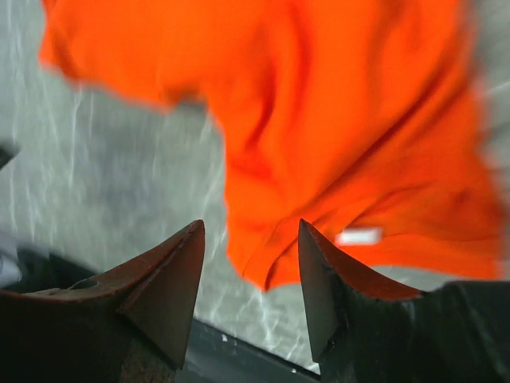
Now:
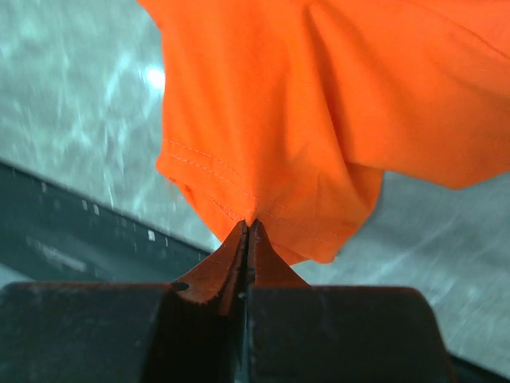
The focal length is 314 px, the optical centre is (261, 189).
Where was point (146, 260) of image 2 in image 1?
[222, 358]
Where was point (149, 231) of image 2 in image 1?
[222, 336]
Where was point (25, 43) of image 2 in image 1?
[142, 217]
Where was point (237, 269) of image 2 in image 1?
on the gripper
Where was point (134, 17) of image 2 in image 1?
[200, 201]
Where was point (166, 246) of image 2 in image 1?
[235, 347]
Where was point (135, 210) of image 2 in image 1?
[212, 320]
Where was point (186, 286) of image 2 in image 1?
on the gripper
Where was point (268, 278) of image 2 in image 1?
on the gripper
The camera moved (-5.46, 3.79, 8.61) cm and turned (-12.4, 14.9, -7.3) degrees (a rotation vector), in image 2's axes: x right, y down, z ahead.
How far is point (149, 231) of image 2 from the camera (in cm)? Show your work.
In image 1: (222, 336)
Lens distortion: small
With the camera's turn undone = (222, 336) rotated by (12.4, -14.9, 7.3) degrees = (126, 256)
Parallax in y = 256 − 231 = 25 px
Pixels from centre = 256 − 189 = 67 px
Depth = (focal length × move down − pixels from centre × move ahead) ÷ parallax = (314 × 3.79 − 67 × 8.61) ÷ 25 = (1190.06 − 576.87) ÷ 25 = 613.19 ÷ 25 = 24.5 cm
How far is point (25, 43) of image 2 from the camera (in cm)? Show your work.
In image 1: (142, 217)
Lens distortion: small
With the camera's turn undone = (142, 217) rotated by (12.4, -14.9, 7.3) degrees = (35, 124)
Parallax in y = 124 − 43 = 81 px
Pixels from centre = 124 − 189 = -65 px
Depth = (focal length × move down − pixels from centre × move ahead) ÷ parallax = (314 × 3.79 − (-65) × 8.61) ÷ 81 = (1190.06 − (-559.65)) ÷ 81 = 1749.71 ÷ 81 = 21.6 cm
